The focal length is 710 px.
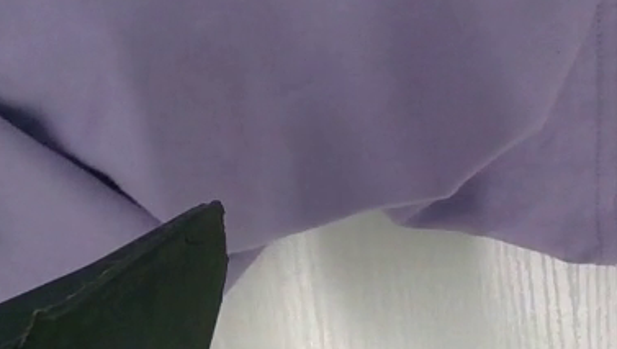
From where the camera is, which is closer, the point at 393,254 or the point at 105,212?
the point at 105,212

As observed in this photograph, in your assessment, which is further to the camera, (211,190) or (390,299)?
(390,299)

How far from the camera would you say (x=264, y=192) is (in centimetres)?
21.7

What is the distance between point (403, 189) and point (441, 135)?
2.1 centimetres

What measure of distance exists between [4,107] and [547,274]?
6.89 inches

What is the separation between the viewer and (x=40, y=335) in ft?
0.309

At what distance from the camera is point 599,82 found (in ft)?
0.739

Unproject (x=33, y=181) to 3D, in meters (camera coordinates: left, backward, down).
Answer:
(0.076, -0.214, 0.002)

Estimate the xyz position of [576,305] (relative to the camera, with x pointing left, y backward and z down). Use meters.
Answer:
(-0.094, -0.235, 0.046)

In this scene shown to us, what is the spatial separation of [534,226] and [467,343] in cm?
4.7

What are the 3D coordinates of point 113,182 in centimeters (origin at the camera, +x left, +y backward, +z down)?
(5.5, -21.8, 0.2)

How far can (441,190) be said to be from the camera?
0.723 feet

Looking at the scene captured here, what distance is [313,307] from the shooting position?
0.245m

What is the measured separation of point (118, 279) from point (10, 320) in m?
0.017

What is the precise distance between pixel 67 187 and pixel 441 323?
0.126 meters

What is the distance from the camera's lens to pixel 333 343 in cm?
24.6

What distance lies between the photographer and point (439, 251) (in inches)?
9.37

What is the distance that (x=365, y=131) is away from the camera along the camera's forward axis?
0.214 metres

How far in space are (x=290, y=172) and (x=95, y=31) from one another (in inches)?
2.56

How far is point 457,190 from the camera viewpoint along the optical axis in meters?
0.223
